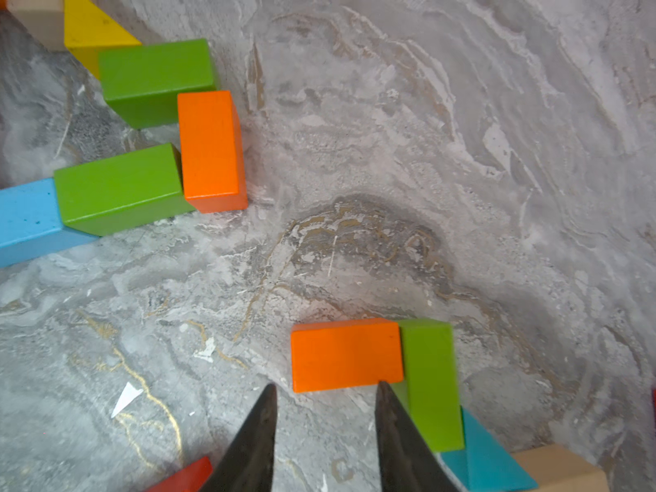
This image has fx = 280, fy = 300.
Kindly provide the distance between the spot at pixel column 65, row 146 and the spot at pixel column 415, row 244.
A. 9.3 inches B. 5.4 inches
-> A
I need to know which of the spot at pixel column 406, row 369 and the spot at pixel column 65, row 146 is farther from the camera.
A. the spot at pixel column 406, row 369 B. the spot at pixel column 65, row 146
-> B
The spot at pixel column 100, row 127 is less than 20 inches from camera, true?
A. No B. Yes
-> B
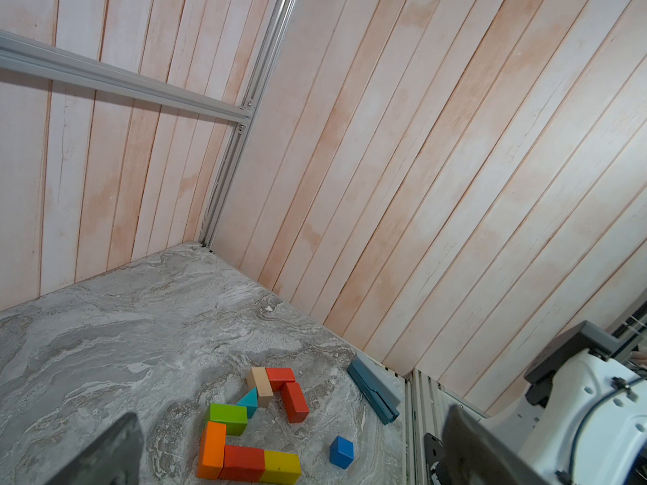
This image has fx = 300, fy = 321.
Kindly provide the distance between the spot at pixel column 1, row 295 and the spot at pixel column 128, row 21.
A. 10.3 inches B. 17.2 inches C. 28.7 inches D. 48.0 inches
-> B
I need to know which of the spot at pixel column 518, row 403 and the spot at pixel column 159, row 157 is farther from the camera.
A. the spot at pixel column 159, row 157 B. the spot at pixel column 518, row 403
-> A
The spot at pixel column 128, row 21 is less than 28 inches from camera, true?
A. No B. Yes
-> B
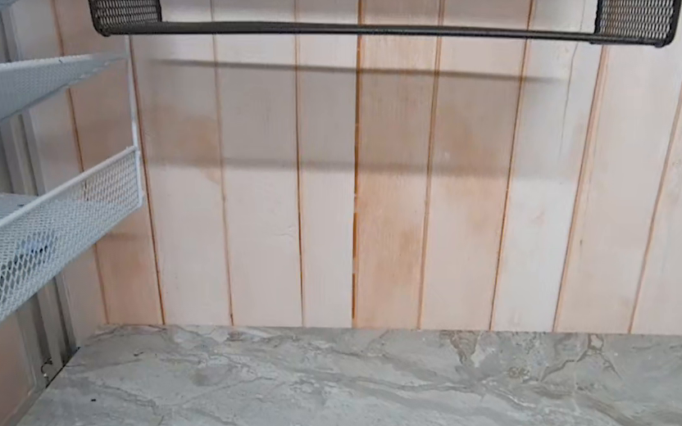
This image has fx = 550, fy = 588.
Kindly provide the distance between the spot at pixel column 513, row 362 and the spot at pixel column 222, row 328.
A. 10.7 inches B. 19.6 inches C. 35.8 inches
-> A
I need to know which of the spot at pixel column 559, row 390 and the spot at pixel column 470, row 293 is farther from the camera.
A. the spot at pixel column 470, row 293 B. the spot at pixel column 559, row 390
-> A
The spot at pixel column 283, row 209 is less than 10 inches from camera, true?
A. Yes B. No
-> B
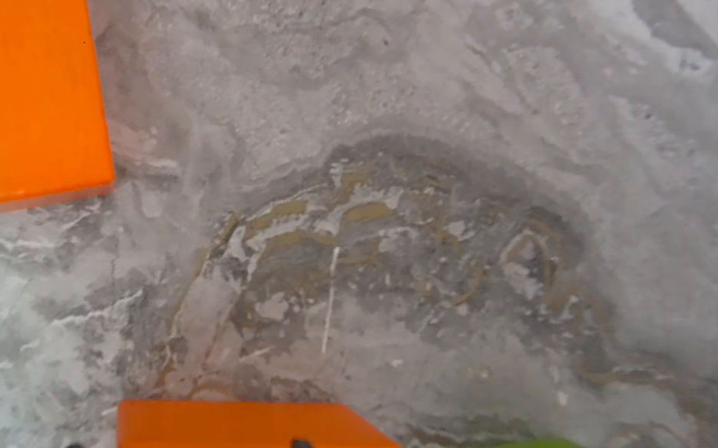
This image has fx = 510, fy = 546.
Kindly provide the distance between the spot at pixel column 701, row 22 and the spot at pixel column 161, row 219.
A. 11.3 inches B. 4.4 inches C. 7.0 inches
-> C
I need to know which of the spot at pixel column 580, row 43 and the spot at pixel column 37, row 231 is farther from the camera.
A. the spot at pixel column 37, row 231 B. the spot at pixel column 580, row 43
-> B
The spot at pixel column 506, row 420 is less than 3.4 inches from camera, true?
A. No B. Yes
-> A
